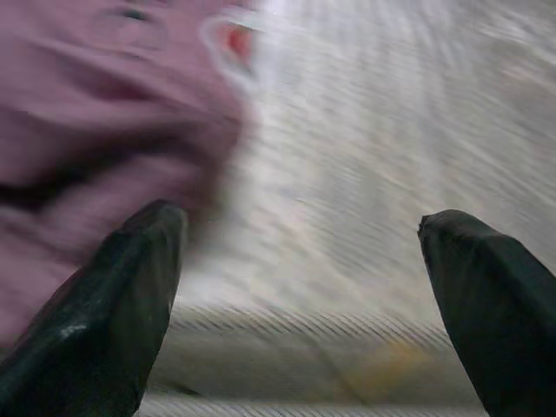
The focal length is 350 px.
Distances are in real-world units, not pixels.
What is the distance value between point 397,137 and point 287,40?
0.169 meters

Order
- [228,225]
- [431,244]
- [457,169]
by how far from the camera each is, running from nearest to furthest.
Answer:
[431,244], [228,225], [457,169]

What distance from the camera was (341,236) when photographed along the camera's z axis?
0.791 feet

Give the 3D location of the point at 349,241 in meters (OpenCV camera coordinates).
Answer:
(0.048, 0.025, 0.240)

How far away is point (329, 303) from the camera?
0.210 meters

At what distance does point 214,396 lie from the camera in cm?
21.5

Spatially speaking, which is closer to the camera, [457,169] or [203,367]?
[203,367]

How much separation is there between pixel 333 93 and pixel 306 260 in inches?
7.42

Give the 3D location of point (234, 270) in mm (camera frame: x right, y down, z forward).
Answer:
(-27, 39, 212)

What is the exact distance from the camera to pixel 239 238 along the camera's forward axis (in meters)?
0.226

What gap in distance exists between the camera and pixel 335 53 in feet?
1.281

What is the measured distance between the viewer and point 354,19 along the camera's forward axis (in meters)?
0.451

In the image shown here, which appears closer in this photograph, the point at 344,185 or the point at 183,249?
the point at 183,249

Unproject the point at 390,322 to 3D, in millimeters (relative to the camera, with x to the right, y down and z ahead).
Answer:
(66, 70, 210)

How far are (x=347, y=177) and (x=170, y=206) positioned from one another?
0.653ft

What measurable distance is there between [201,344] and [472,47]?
490 mm

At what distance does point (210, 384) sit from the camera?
20.8cm

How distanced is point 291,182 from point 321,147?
50 mm

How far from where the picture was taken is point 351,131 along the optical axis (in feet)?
1.026

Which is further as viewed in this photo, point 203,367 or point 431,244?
point 203,367

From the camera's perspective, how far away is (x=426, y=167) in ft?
0.993

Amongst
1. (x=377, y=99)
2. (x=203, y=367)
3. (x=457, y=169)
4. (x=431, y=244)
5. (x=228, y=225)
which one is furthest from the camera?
(x=377, y=99)

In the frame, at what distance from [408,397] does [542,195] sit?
0.213 metres
